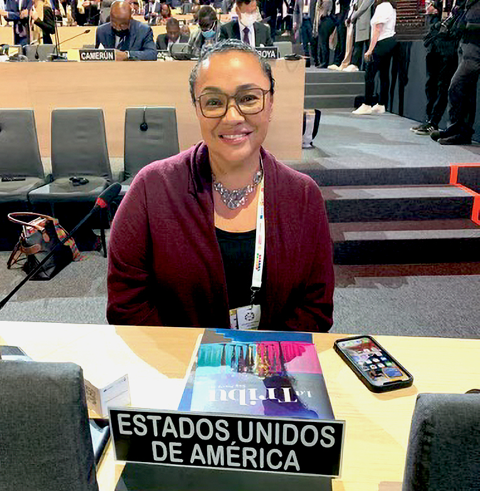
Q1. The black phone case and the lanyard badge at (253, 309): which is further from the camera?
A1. the lanyard badge

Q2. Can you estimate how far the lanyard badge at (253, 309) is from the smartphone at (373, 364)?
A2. 0.29 metres

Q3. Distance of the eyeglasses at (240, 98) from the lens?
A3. 1.34 metres

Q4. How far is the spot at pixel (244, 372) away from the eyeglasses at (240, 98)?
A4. 0.49 metres

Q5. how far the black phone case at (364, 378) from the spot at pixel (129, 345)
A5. 0.40 metres

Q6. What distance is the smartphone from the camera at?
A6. 1.28 metres

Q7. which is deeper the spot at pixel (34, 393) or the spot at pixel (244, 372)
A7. the spot at pixel (244, 372)

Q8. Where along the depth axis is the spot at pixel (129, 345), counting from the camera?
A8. 1.34 metres

